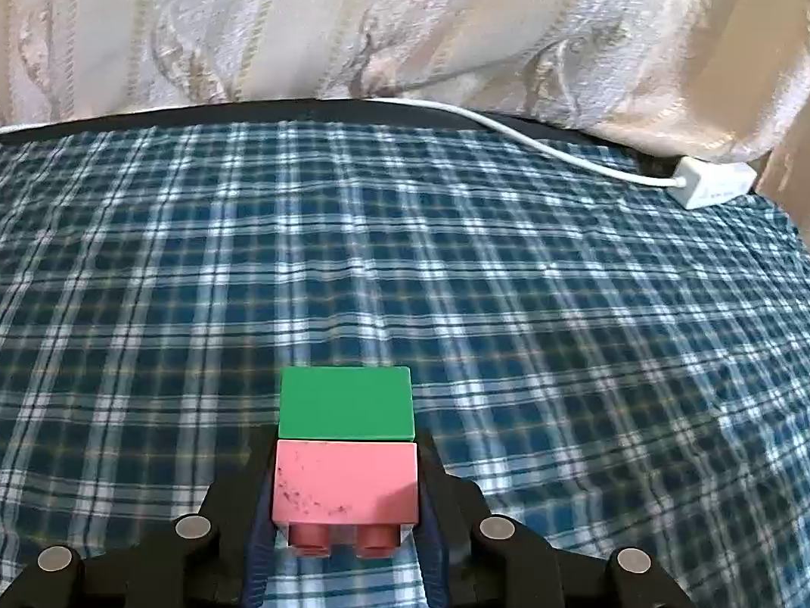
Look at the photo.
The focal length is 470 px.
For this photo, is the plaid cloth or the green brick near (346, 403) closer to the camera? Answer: The green brick.
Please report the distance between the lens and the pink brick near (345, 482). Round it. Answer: 0.10 meters.
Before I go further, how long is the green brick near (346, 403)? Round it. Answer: 0.03 meters.
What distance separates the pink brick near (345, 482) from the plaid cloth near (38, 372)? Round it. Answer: 0.16 meters.
